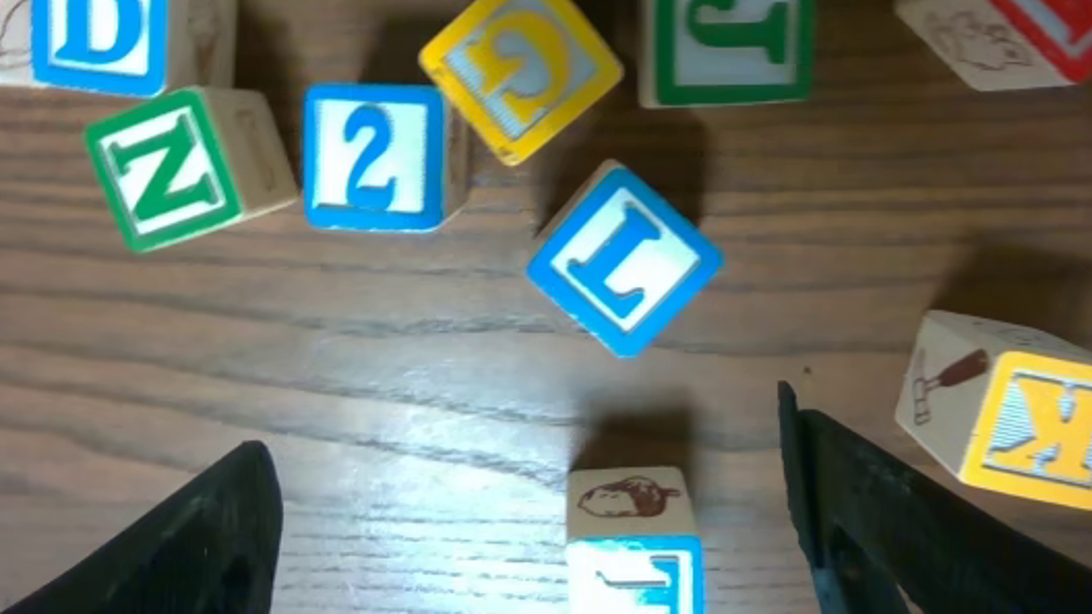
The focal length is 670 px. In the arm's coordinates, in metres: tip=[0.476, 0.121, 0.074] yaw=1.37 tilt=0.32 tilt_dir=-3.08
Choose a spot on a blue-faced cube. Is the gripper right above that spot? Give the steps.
Blue-faced cube: at (623, 265)
Going straight down, the gripper lands at: (540, 338)
Error right in the picture: about 0.019 m
Error up in the picture: about 0.024 m
Picture right, in the arm's axes = (cos(yaw), sin(yaw)) = (cos(1.37), sin(1.37)) = (0.199, 0.980)
Picture up, in the arm's axes = (-sin(yaw), cos(yaw)) = (-0.980, 0.199)
Move = error right * picture right + error up * picture up = 0.019 * (0.199, 0.980) + 0.024 * (-0.980, 0.199) = (-0.020, 0.023) m
Goal = tip + move = (0.476, 0.121) + (-0.020, 0.023) = (0.456, 0.144) m
Distance to move = sqrt((-0.020)^2 + 0.023^2) = 0.030 m
Lined up (within 0.02 m)? 0.030 >= 0.02, so no
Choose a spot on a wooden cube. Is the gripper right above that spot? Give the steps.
Wooden cube: at (1022, 408)
Going straight down, the gripper lands at: (540, 338)
Error right in the picture: about 0.100 m
Error up in the picture: about -0.004 m
Picture right, in the arm's axes = (cos(yaw), sin(yaw)) = (cos(1.37), sin(1.37)) = (0.199, 0.980)
Picture up, in the arm's axes = (-sin(yaw), cos(yaw)) = (-0.980, 0.199)
Move = error right * picture right + error up * picture up = 0.100 * (0.199, 0.980) + (-0.004) * (-0.980, 0.199) = (0.024, 0.097) m
Goal = tip + move = (0.476, 0.121) + (0.024, 0.097) = (0.500, 0.218) m
Distance to move = sqrt(0.024^2 + 0.097^2) = 0.100 m
Lined up (within 0.02 m)? 0.100 >= 0.02, so no
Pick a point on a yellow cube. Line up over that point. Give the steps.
Yellow cube: at (522, 65)
Going straight down, the gripper lands at: (540, 338)
Error right in the picture: about -0.003 m
Error up in the picture: about 0.065 m
Picture right, in the arm's axes = (cos(yaw), sin(yaw)) = (cos(1.37), sin(1.37)) = (0.199, 0.980)
Picture up, in the arm's axes = (-sin(yaw), cos(yaw)) = (-0.980, 0.199)
Move = error right * picture right + error up * picture up = -0.003 * (0.199, 0.980) + 0.065 * (-0.980, 0.199) = (-0.064, 0.010) m
Goal = tip + move = (0.476, 0.121) + (-0.064, 0.010) = (0.412, 0.131) m
Distance to move = sqrt((-0.064)^2 + 0.010^2) = 0.065 m
Lined up before moving (within 0.02 m)? 0.065 >= 0.02, so no
